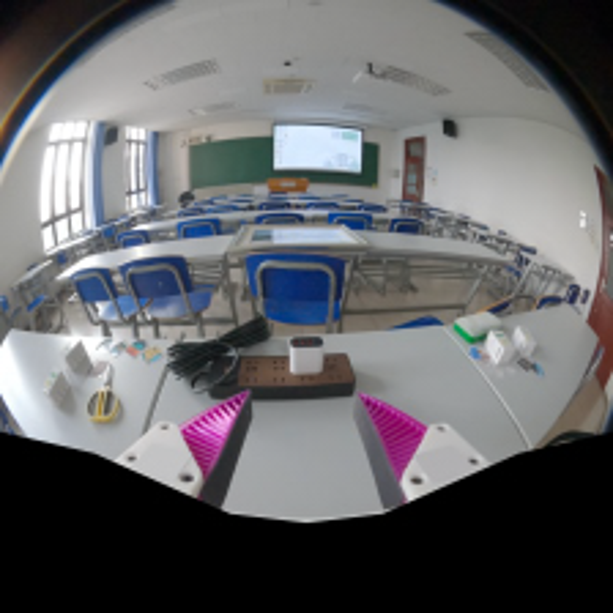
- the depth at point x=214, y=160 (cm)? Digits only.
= 538.3
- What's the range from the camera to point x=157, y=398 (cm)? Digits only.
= 32.0
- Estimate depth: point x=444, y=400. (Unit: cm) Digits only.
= 32.8
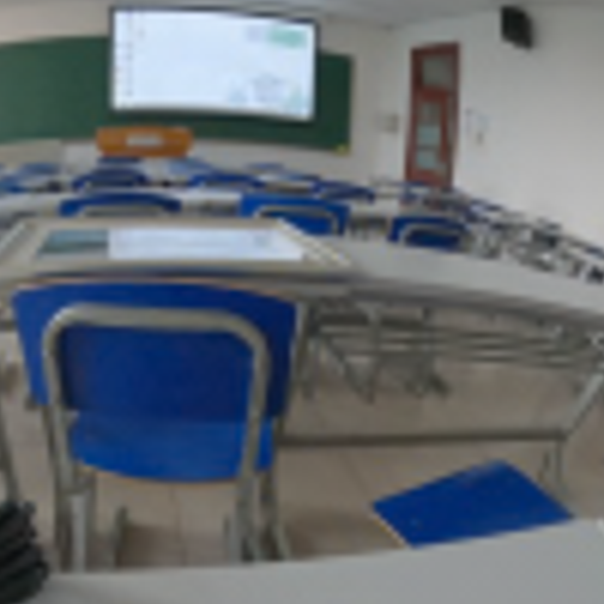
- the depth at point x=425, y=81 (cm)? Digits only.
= 638.9
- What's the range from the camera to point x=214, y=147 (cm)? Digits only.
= 670.8
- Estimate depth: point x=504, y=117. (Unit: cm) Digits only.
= 511.2
